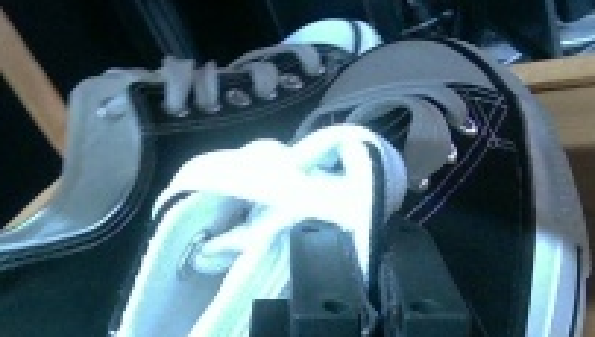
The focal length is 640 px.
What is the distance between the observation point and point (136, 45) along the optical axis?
151.2 centimetres

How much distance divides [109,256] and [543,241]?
0.13 metres

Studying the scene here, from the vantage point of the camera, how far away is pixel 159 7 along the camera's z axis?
4.897 ft

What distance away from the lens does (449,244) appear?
14.0cm

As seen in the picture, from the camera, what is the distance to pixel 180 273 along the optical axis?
13.1cm

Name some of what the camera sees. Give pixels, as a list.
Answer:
- laces (256, 200)

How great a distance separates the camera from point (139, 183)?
0.21 metres

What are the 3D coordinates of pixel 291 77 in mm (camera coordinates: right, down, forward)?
(-3, -39, 282)

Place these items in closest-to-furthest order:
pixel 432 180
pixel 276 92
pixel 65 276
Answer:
pixel 432 180
pixel 65 276
pixel 276 92

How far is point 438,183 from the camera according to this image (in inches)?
6.08

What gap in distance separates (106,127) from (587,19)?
1769 millimetres

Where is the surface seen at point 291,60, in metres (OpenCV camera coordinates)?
(-0.003, -0.048, 0.292)

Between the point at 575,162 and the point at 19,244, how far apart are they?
7.45 inches

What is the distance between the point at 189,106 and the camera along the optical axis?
0.24 meters

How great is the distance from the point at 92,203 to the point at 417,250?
0.14 m

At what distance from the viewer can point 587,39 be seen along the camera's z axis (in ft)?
5.44

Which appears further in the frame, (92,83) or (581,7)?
(581,7)

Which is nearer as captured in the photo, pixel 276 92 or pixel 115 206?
pixel 115 206
